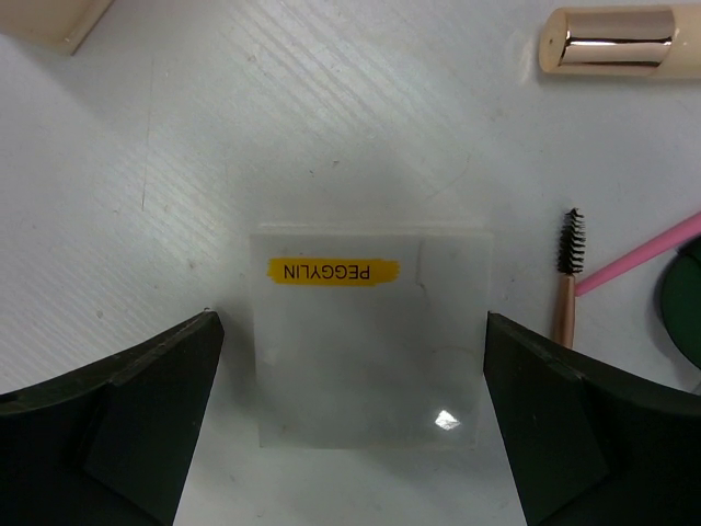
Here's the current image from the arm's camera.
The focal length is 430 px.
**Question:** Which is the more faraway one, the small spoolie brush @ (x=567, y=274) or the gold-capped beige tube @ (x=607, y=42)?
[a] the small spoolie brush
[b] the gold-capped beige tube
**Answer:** a

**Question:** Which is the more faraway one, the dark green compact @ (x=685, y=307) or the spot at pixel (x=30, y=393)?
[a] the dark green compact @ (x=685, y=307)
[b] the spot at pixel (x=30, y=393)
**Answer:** a

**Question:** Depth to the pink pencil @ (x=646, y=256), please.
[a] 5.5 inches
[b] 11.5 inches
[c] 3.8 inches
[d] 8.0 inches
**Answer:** a

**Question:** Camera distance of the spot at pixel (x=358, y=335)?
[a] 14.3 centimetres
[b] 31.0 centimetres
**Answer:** a

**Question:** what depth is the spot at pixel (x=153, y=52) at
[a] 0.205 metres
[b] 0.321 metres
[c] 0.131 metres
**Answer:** c

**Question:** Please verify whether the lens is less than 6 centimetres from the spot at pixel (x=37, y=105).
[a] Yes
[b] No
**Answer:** b

